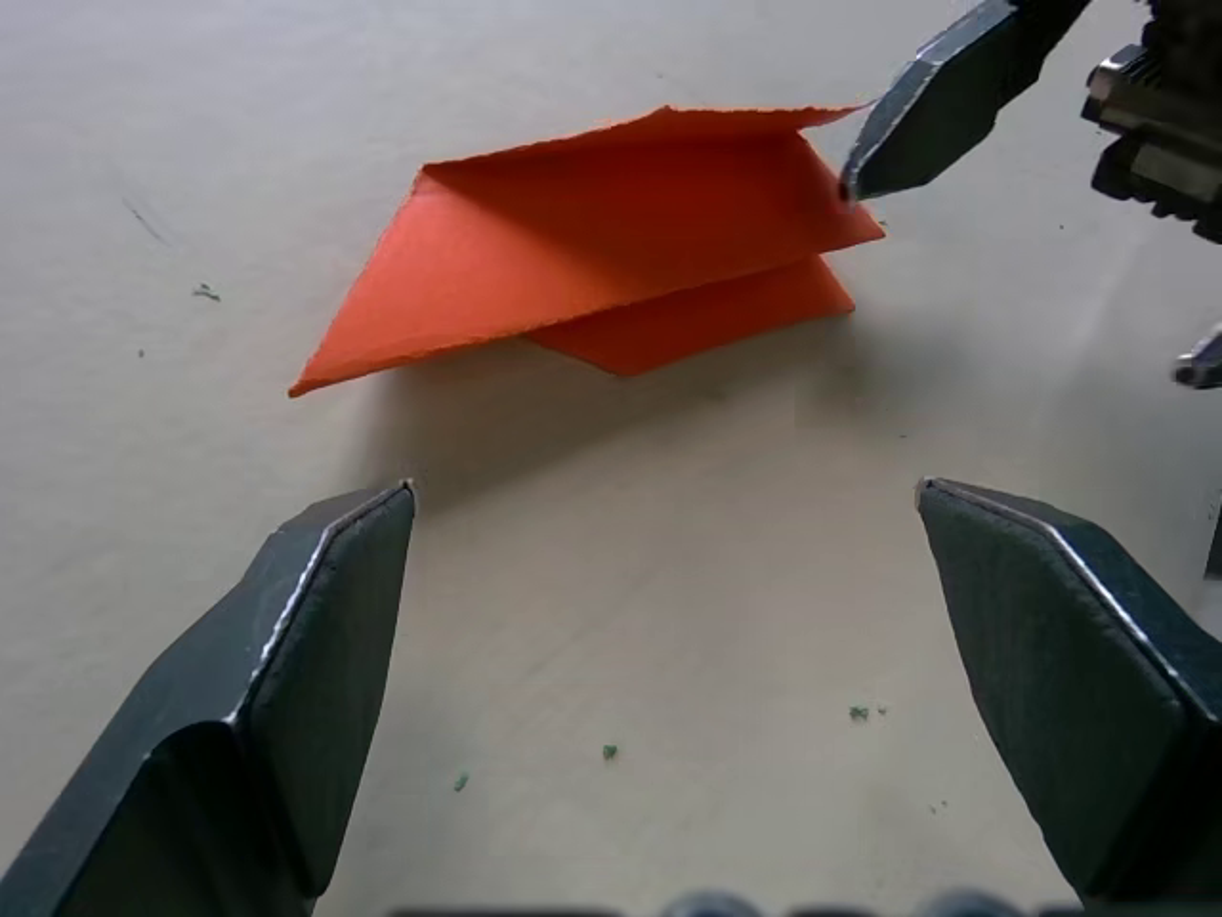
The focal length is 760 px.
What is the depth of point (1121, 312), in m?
0.237
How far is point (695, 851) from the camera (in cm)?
12.0
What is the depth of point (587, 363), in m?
0.169
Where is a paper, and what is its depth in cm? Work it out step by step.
Pixel: (596, 224)
Edge pixels: (546, 142), (599, 365)
Apparent size = √((599 - 546)² + (365 - 142)²) = 229 px
Physical size ≈ 4.8 cm
Depth = focal length · physical size / apparent size = 760 · 4.8 / 229 = 15.9 cm
